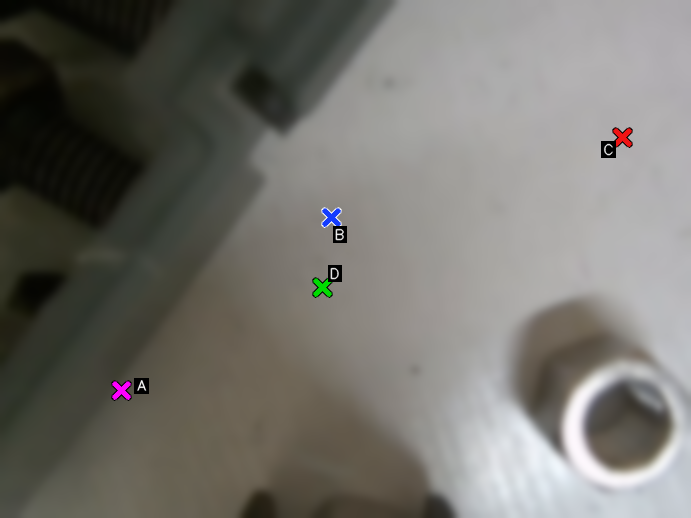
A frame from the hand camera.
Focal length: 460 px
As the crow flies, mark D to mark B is 1.3 centimeters.
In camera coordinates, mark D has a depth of 9.2 centimeters.
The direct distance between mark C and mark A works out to 10.9 centimeters.
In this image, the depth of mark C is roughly 8.7 centimeters.
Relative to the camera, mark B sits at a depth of 9.0 centimeters.
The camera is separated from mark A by 9.5 centimeters.
